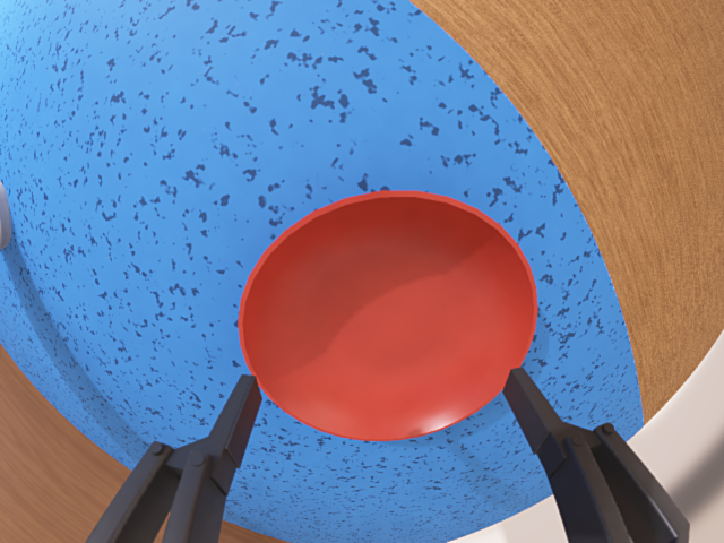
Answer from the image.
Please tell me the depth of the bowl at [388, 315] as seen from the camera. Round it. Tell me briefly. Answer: 8in from the camera.
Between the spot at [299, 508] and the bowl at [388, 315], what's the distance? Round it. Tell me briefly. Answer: ~16in
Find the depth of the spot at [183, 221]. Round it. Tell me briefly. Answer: Depth: 7in.
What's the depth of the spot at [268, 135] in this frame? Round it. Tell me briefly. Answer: Maybe 6in.
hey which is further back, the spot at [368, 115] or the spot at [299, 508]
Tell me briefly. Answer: I'd go with the spot at [299, 508].
